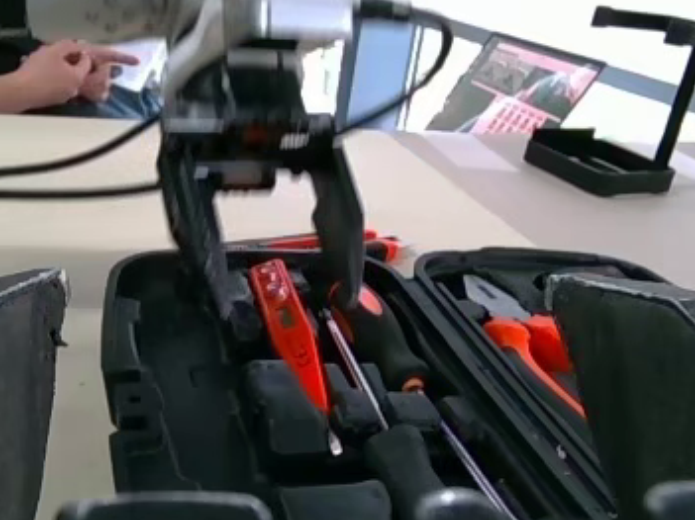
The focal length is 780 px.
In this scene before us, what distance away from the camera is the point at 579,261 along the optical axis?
1.457ft

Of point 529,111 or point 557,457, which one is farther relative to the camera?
point 529,111

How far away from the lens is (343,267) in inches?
13.30

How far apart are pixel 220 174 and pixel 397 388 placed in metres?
0.114

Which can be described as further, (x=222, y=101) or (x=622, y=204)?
(x=622, y=204)

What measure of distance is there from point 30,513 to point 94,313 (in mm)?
286

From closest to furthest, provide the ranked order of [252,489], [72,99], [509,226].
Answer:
[252,489]
[509,226]
[72,99]

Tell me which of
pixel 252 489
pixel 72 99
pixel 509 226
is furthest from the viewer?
pixel 72 99

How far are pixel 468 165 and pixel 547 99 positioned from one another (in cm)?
39.5

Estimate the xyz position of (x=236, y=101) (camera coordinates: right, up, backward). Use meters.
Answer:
(-0.043, 0.062, -0.306)

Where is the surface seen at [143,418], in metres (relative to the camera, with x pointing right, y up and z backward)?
(-0.066, -0.051, -0.249)

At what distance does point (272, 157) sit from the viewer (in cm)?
32.9

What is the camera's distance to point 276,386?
0.282 meters

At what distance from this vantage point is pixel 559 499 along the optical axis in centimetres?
25.7

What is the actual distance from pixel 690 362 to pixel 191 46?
10.54 inches

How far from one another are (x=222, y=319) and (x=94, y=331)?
0.060 metres

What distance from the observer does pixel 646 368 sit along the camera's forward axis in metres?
0.085

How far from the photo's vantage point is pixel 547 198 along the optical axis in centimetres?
65.4

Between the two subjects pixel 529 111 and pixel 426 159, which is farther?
pixel 529 111

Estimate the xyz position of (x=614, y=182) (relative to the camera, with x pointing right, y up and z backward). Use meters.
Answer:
(0.218, 0.064, -0.678)

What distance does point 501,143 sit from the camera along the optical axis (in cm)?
79.0

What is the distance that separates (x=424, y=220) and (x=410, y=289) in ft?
0.636

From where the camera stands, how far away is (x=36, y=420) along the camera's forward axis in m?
0.084
